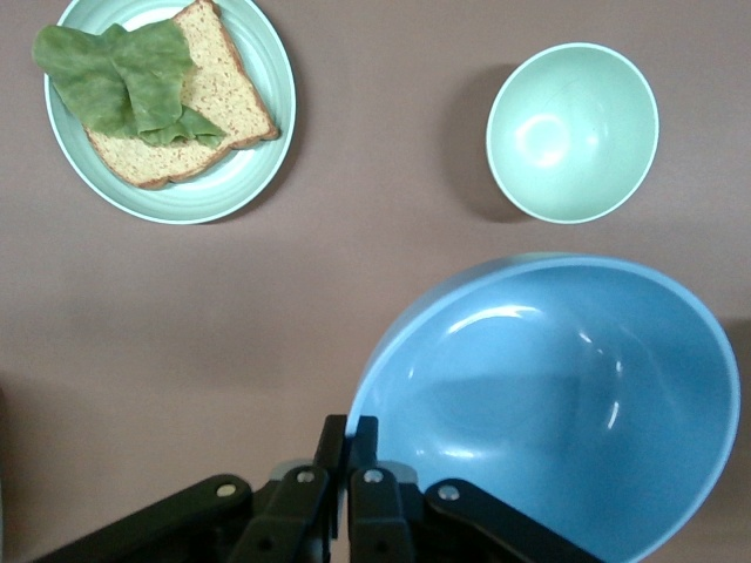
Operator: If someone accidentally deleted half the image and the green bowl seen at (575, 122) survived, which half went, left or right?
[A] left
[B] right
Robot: [A]
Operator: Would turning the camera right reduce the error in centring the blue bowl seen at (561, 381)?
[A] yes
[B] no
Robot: [A]
